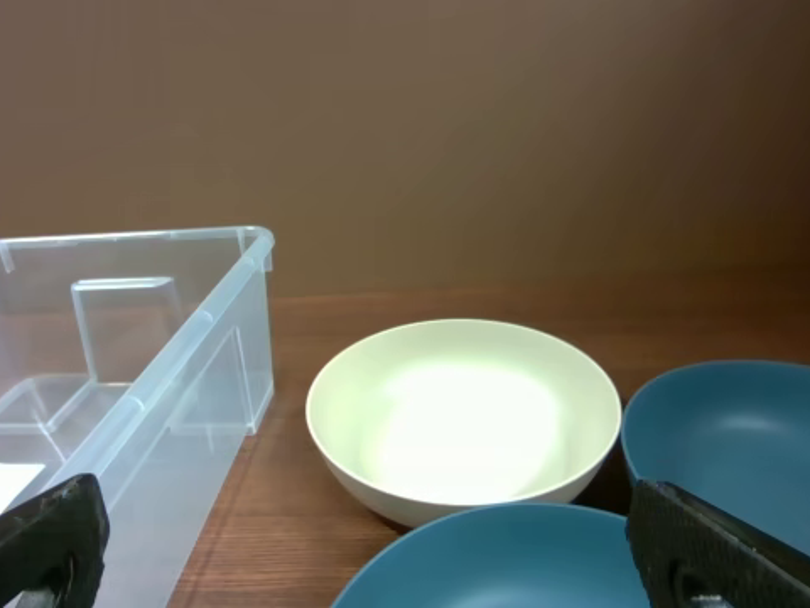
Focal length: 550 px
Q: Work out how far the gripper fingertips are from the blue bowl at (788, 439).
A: 37.8 cm
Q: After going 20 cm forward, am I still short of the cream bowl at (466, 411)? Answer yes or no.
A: Yes
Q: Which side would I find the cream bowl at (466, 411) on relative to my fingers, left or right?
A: Right
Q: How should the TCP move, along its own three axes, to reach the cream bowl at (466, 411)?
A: 6.3 cm right, 17.9 cm down and 27.6 cm forward
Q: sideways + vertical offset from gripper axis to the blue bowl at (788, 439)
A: 26.6 cm right and 15.9 cm down
